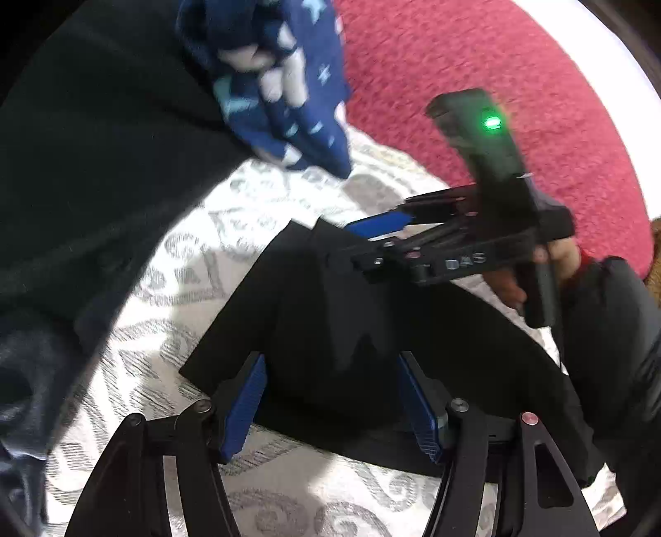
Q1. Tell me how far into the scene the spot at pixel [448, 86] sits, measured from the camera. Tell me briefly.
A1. The spot at pixel [448, 86] sits 26.6 cm from the camera.

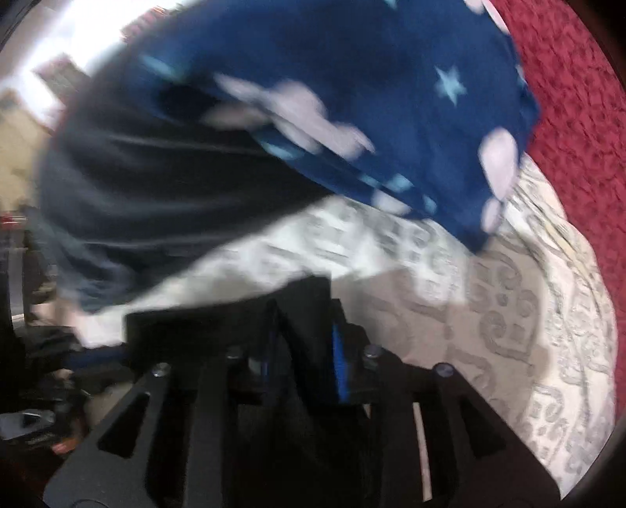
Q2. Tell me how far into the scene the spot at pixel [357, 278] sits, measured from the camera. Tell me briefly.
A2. The spot at pixel [357, 278] sits 20.4 cm from the camera.

